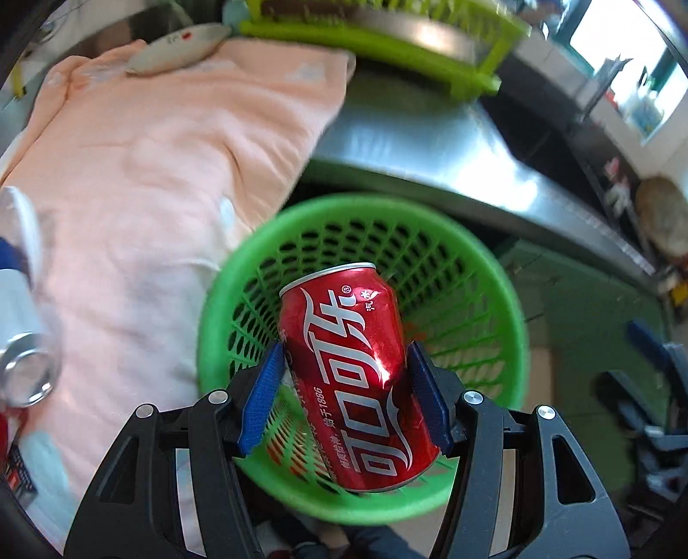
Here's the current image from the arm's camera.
Guess how far the peach towel at <171, 142> is from the lens.

168 mm

Please tell me the depth of the steel counter at <430, 142> as seen from the camera.

252 mm

Who is nearer to the camera, the red soda can at <359, 374> or the surface at <186, 204>?

the red soda can at <359, 374>

